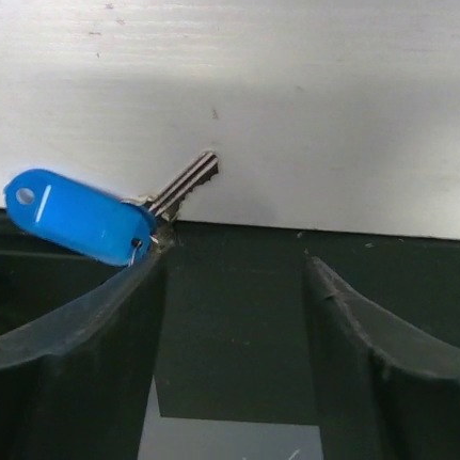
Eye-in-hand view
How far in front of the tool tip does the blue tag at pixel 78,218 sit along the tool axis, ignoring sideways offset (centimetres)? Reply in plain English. Only counting the approach direction, the blue tag at pixel 78,218 is forward of the fingertip plane by 1.3 cm.
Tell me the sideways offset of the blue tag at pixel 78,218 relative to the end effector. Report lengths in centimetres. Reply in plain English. The left/right displacement of the blue tag at pixel 78,218 relative to the tool tip is 5.1 cm left.
